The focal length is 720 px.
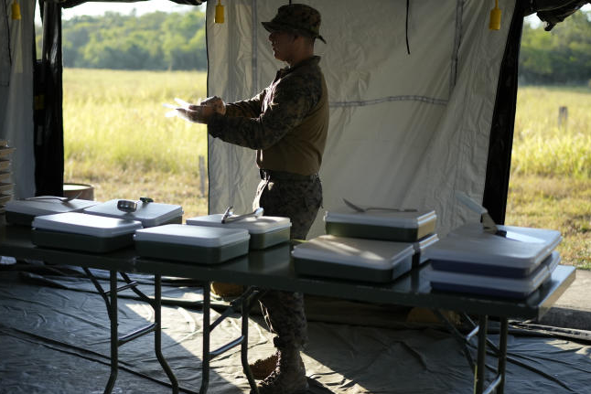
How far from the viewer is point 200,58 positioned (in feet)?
53.8

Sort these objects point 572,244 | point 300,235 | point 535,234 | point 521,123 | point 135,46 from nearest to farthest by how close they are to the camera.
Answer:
1. point 535,234
2. point 300,235
3. point 572,244
4. point 521,123
5. point 135,46

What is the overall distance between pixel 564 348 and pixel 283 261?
2.42m

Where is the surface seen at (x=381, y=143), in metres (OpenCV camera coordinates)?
(0.53, -0.33, 4.42)

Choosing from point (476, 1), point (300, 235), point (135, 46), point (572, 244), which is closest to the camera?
point (300, 235)

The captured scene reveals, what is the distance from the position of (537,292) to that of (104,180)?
32.7 ft

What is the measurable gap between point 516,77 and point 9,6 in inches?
148

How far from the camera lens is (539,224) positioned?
836cm

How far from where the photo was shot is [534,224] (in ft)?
27.7

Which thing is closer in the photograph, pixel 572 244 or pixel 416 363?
pixel 416 363

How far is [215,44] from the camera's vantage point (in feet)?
15.4

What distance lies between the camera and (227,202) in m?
4.77

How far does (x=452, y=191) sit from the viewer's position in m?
4.20

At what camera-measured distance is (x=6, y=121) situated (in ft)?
17.8

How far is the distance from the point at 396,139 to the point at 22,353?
96.8 inches

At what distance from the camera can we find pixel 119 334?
168 inches

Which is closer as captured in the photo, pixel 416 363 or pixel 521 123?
pixel 416 363

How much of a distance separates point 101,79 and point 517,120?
9612mm

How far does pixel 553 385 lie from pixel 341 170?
175 cm

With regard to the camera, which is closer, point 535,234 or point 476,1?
point 535,234

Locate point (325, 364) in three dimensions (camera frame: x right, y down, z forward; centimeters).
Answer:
(15, 87, 375)

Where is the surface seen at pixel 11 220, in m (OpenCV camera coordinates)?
(-1.11, 0.09, 2.79)

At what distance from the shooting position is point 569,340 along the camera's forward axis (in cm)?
415
